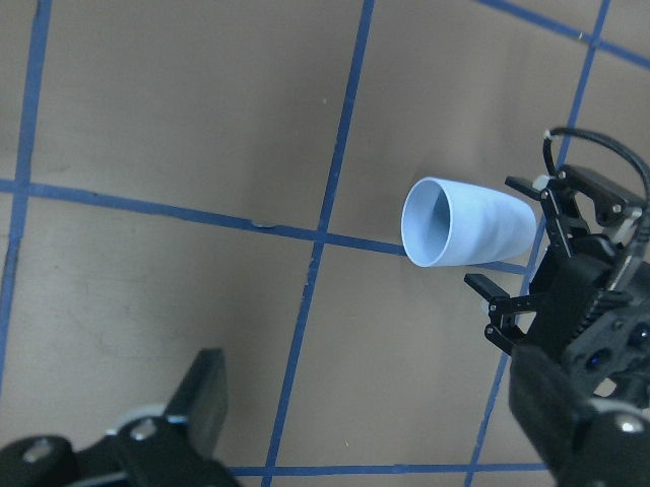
width of the cup in scene - 0.070m
the cup overall length - 0.121m
distance from camera to the cup - 0.386m
